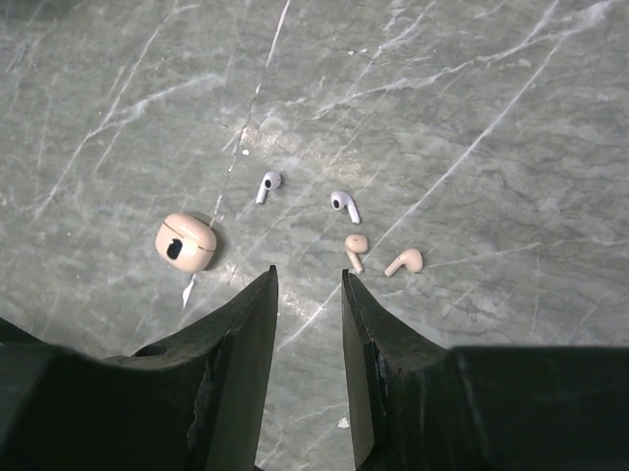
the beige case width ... 0.053 meters
